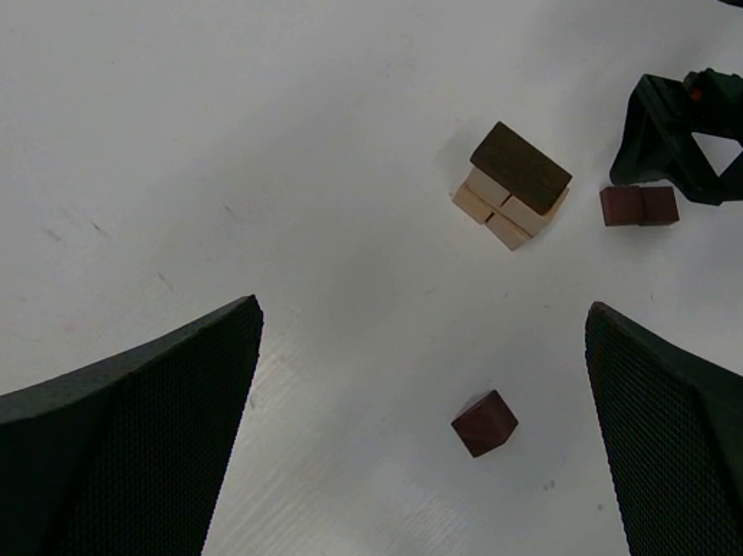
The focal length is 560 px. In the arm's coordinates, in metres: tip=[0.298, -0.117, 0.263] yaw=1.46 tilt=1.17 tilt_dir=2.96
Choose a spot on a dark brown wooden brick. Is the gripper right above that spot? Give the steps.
Dark brown wooden brick: pixel (532, 177)
Spot straight below the gripper: (374, 371)
Error right in the picture ~ 0.091 m
Error up in the picture ~ 0.117 m
Picture right, in the arm's axes = (cos(yaw), sin(yaw)) = (cos(1.46), sin(1.46)) = (0.111, 0.994)
Picture up, in the arm's axes = (-sin(yaw), cos(yaw)) = (-0.994, 0.111)
Move = error right * picture right + error up * picture up = 0.091 * (0.111, 0.994) + 0.117 * (-0.994, 0.111) = (-0.106, 0.103) m
New position = tip + move = (0.298, -0.117) + (-0.106, 0.103) = (0.192, -0.014) m
Distance to move = sqrt((-0.106)**2 + 0.103**2) = 0.148 m
Lined up (within 0.02 m)? 0.148 >= 0.02, so no
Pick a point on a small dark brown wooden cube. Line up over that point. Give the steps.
Small dark brown wooden cube: pixel (660, 201)
Spot straight below the gripper: (374, 371)
Error right in the picture ~ 0.223 m
Error up in the picture ~ 0.138 m
Picture right, in the arm's axes = (cos(yaw), sin(yaw)) = (cos(1.46), sin(1.46)) = (0.111, 0.994)
Picture up, in the arm's axes = (-sin(yaw), cos(yaw)) = (-0.994, 0.111)
Move = error right * picture right + error up * picture up = 0.223 * (0.111, 0.994) + 0.138 * (-0.994, 0.111) = (-0.112, 0.237) m
New position = tip + move = (0.298, -0.117) + (-0.112, 0.237) = (0.186, 0.120) m
Distance to move = sqrt((-0.112)**2 + 0.237**2) = 0.262 m
Lined up to begin with (within 0.02 m)? 0.262 >= 0.02, so no
